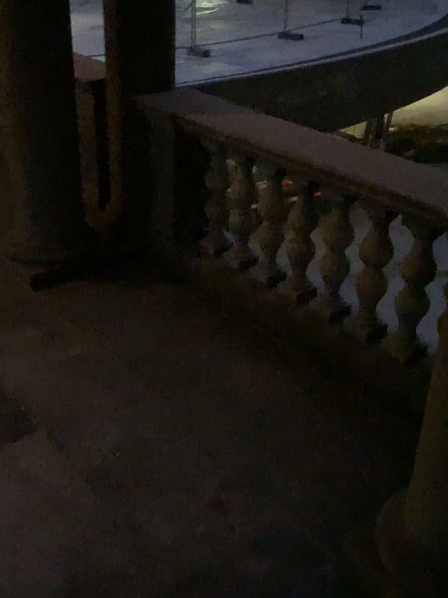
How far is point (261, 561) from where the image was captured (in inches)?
99.8

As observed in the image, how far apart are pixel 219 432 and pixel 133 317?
3.41 feet

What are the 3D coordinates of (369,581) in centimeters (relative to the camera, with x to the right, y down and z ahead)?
(47, 92, 244)

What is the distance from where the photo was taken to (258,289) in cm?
391

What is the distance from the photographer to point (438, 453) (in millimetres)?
2121

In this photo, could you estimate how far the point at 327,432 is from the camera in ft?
10.4

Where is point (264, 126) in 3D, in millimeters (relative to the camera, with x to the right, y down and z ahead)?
(201, -851, 3652)

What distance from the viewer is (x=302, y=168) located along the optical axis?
11.0 ft

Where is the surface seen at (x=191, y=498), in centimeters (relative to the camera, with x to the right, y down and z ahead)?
(-12, 76, 280)

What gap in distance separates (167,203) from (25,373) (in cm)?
140

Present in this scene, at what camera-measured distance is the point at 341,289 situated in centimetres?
354

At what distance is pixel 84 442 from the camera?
3054 millimetres

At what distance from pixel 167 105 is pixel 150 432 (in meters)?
1.84

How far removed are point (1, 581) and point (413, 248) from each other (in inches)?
83.2

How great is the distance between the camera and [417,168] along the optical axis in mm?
3073

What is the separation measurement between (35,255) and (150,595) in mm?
2423

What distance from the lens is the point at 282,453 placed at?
3.04 meters
